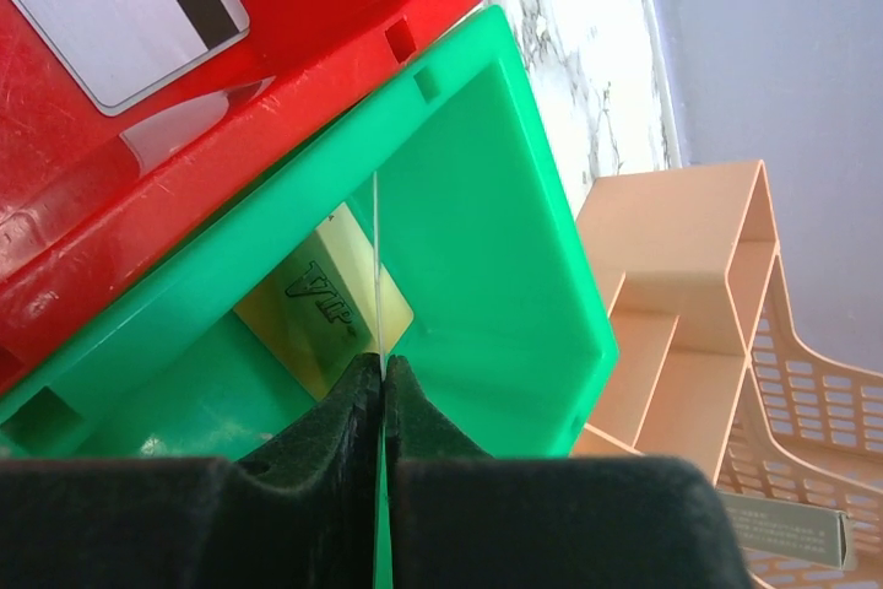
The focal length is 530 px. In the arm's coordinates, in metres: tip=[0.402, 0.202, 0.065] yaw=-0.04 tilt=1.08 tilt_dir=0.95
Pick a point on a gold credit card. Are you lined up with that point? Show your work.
Gold credit card: at (307, 312)
Going straight down, the gripper lands at: (294, 350)
Gap right in the image: about 0.005 m
Gap up in the image: about 0.012 m
Image right, in the arm's axes = (cos(yaw), sin(yaw)) = (cos(-0.04), sin(-0.04)) = (0.999, -0.040)
Image up, in the arm's axes = (-sin(yaw), cos(yaw)) = (0.040, 0.999)
Move = gap right * image right + gap up * image up = 0.005 * (0.999, -0.040) + 0.012 * (0.040, 0.999) = (0.005, 0.012) m
Goal = tip + move = (0.402, 0.202) + (0.005, 0.012) = (0.407, 0.214) m
Length of the move = sqrt(0.005^2 + 0.012^2) = 0.013 m
Lined up (within 0.02 m)? 0.013 < 0.02, so yes
